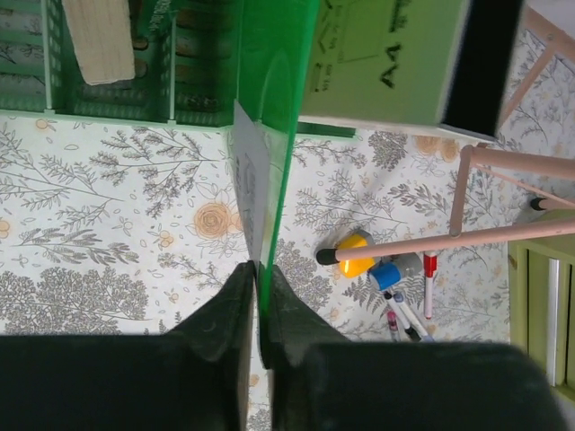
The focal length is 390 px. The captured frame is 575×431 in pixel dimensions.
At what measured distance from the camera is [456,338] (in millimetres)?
631

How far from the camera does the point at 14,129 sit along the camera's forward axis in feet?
1.023

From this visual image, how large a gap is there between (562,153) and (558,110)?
0.069 metres

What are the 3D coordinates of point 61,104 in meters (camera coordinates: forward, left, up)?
(0.289, 0.176, 0.086)

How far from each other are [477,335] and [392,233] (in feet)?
0.930

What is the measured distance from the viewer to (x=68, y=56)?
30.1 cm

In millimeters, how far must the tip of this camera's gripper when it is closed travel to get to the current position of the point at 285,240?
301

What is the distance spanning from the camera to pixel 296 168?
1.415 ft

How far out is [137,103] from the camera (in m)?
0.334

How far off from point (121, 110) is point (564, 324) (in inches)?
26.29

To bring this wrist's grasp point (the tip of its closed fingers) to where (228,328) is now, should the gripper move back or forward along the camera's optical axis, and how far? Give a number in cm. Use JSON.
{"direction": "back", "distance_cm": 6.8}

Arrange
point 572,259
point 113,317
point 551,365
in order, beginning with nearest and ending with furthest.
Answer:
point 113,317 < point 572,259 < point 551,365

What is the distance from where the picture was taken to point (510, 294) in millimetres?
652

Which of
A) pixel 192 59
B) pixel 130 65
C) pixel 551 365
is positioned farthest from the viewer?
pixel 551 365

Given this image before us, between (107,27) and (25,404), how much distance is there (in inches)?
6.29

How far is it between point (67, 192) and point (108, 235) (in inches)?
2.15

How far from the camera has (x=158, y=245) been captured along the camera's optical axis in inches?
15.35

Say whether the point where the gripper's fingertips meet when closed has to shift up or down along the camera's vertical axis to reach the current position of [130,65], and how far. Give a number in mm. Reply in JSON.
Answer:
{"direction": "up", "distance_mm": 83}

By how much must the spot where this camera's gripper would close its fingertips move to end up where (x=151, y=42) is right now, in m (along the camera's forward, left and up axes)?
(0.168, 0.103, 0.165)

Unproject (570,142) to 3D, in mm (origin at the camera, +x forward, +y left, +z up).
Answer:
(611, -431, 112)

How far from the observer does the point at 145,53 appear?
0.322 metres

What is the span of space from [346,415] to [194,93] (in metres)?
0.364

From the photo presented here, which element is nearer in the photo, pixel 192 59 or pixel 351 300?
pixel 192 59

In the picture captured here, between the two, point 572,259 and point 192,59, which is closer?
point 192,59

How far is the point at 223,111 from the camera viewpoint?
0.356m

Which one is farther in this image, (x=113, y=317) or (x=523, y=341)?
(x=523, y=341)

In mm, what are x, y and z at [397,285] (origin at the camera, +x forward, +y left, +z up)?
(544, -152, -98)
